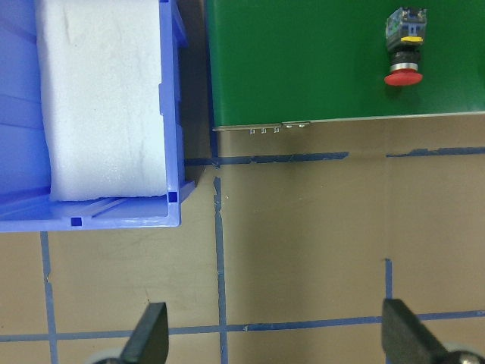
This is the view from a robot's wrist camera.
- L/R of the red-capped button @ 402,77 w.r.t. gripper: right
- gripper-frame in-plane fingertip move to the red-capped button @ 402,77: right by 16cm, up by 15cm
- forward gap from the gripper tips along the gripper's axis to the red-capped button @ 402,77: 25cm
